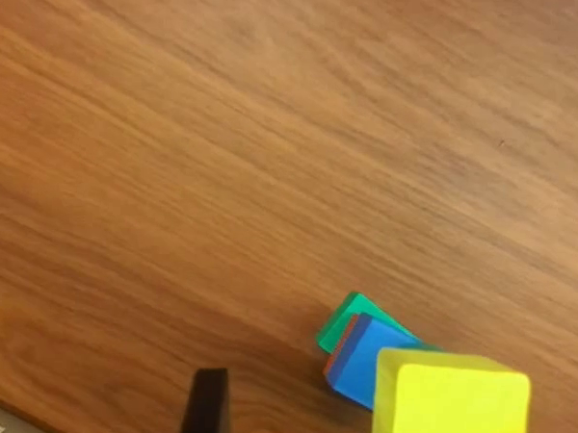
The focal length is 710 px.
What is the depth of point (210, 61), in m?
0.356
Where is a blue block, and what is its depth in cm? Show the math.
Position in the image: (350, 382)
Edges: (351, 399), (391, 326)
Span in pixels = sqrt((391 - 351)^2 + (399 - 326)^2) = 83 px
True span: about 2.9 cm
Depth = focal length * true span / span in pixels = 710 * 2.9 / 83 = 24.8 cm
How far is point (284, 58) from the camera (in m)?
0.356
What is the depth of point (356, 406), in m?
0.370
